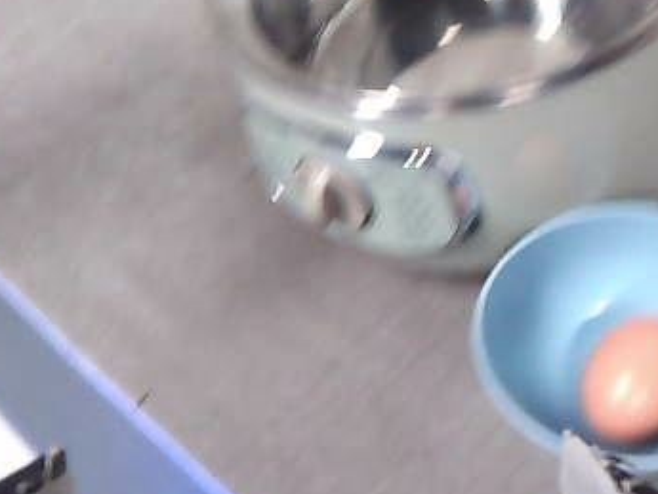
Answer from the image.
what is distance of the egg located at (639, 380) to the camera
roughly 34.9 centimetres

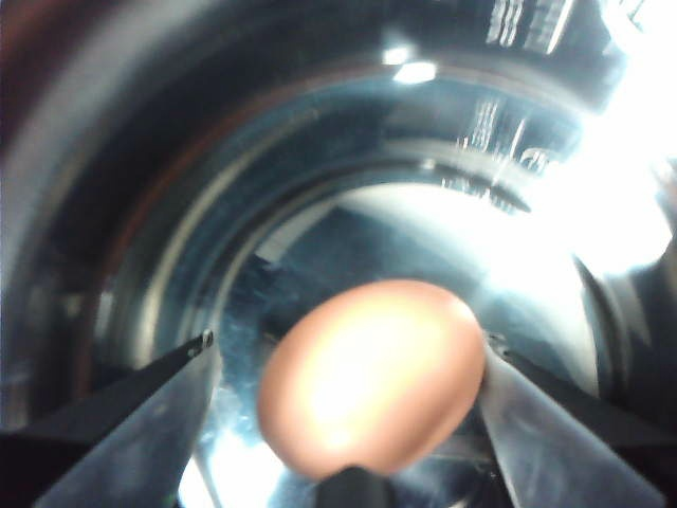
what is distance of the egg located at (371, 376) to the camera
roughly 9.8 centimetres

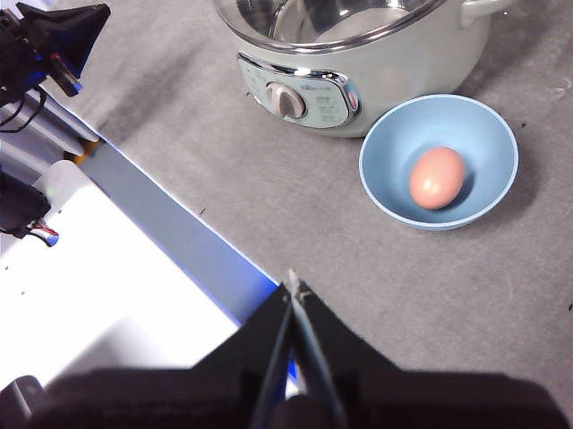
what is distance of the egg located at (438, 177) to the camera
roughly 33.4 centimetres

